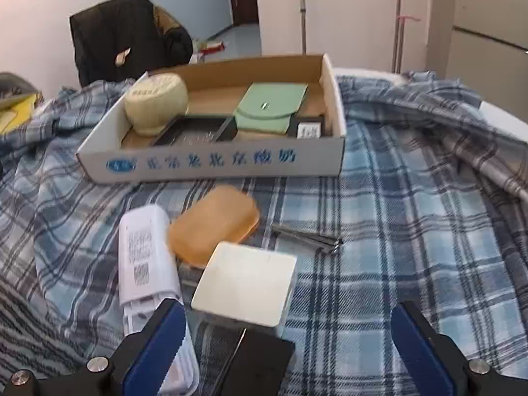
Q: Depth reading at the green pouch in cm? Round it.
A: 31 cm
Q: With the gripper opened to 9.7 cm, will the white square block fit between the fingers? True or false?
A: True
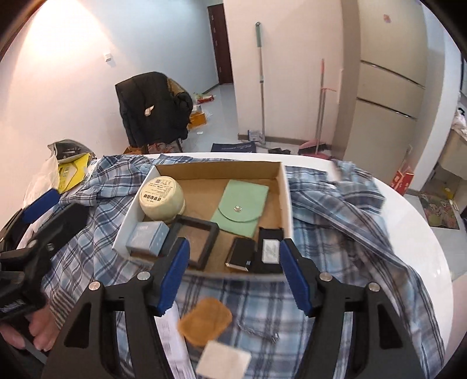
Q: Depth reading at the mint-green pouch in cm? Round it.
A: 28 cm
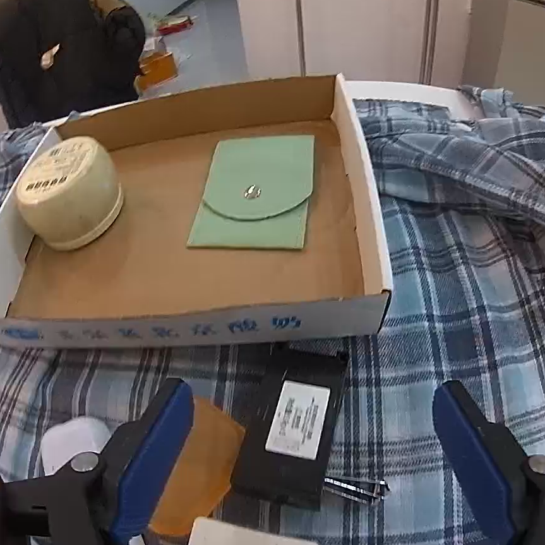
Q: Depth reading at the cream round tub in cm? Round it.
A: 20 cm
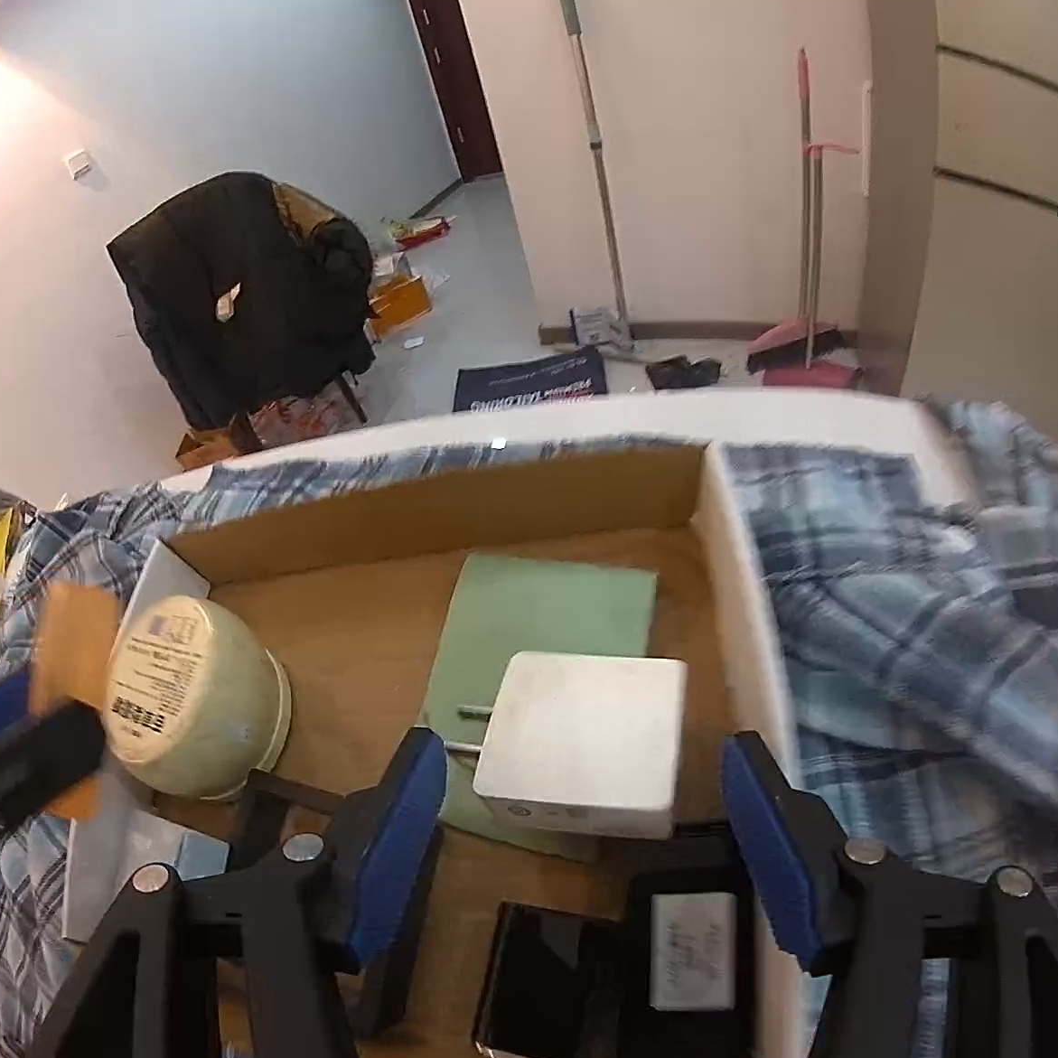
Q: Depth reading at the box in cm? Round it.
A: 19 cm
